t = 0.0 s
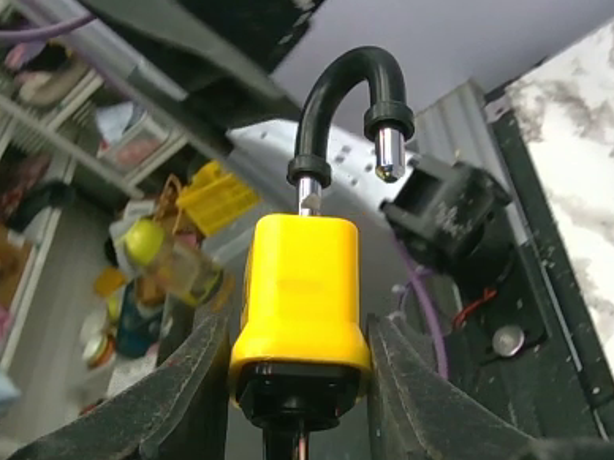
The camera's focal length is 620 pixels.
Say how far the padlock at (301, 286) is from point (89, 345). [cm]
254
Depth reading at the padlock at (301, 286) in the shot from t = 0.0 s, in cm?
12
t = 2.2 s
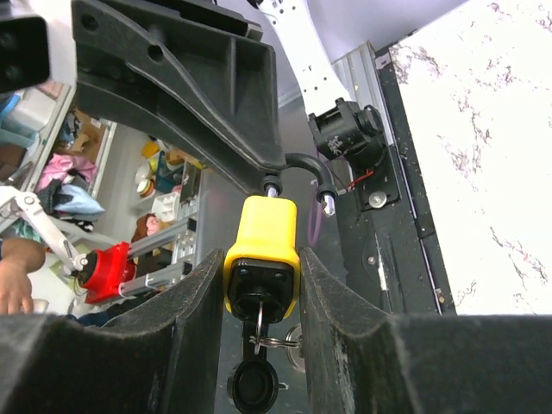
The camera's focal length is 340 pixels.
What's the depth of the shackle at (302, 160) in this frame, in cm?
18
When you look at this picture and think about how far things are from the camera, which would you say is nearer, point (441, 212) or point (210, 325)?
point (210, 325)
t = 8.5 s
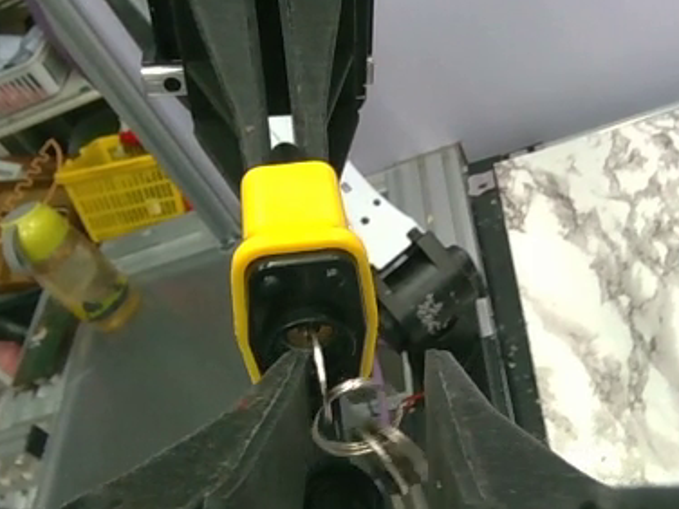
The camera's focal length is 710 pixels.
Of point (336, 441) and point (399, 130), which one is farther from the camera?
point (399, 130)
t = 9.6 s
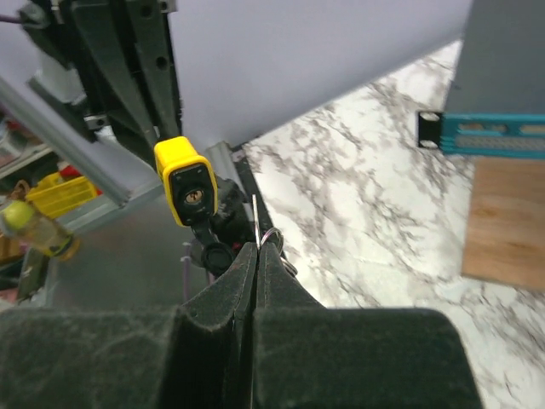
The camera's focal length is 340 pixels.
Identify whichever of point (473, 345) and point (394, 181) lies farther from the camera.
point (394, 181)
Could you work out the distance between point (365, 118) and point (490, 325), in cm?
47
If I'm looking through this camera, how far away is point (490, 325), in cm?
43
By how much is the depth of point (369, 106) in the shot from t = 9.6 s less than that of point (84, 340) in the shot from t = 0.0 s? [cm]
181
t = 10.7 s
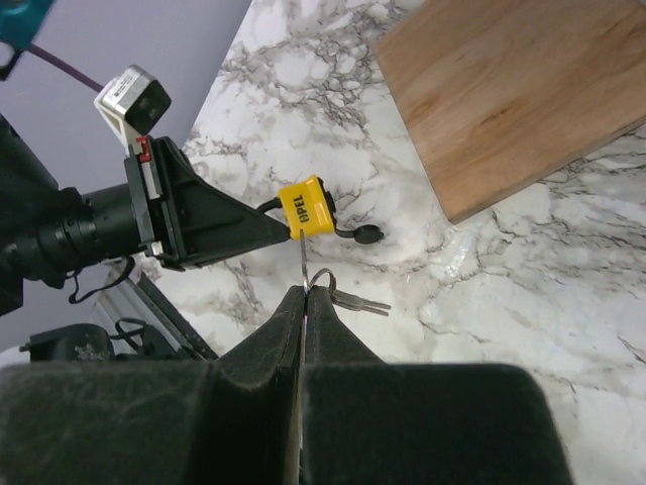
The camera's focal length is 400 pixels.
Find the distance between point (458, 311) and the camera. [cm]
29
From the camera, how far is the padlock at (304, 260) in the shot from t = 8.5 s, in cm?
14
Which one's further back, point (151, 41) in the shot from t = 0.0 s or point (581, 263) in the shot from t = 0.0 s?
point (581, 263) in the shot from t = 0.0 s
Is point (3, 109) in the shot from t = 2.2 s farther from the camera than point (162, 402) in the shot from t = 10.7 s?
Yes
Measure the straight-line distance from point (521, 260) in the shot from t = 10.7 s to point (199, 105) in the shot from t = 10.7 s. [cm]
61
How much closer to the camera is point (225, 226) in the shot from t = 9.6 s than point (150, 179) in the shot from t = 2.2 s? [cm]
180
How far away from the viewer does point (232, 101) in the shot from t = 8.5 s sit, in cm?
19
